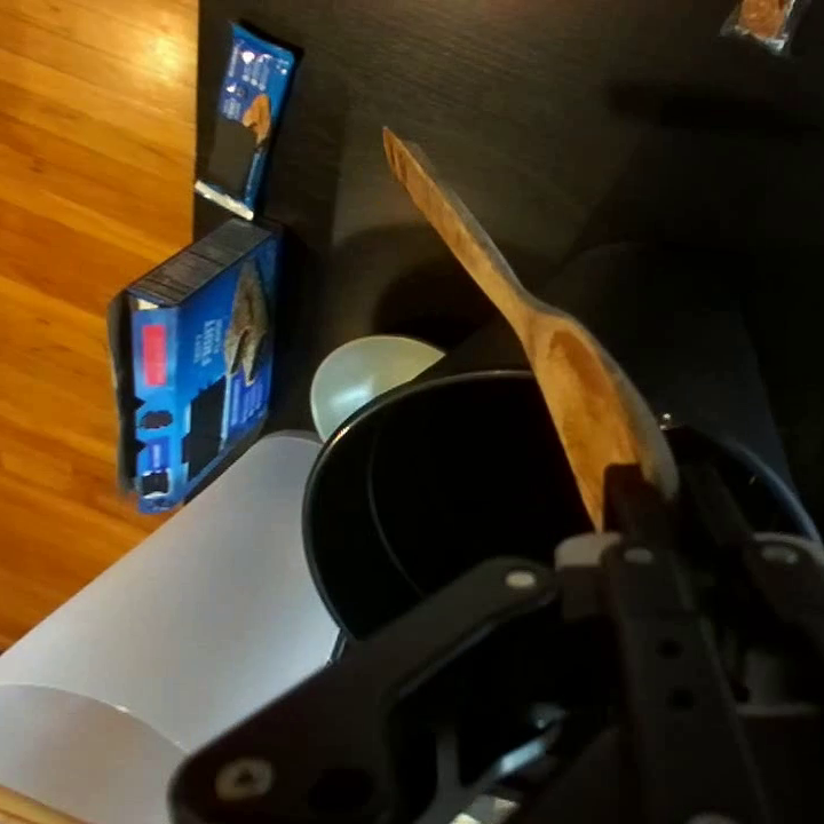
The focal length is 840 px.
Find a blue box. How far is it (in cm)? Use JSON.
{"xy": [201, 301], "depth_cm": 59.4}
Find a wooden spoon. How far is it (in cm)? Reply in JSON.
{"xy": [603, 419], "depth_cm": 17.5}
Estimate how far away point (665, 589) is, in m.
0.116
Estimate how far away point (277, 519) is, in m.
0.710
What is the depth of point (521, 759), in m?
0.120
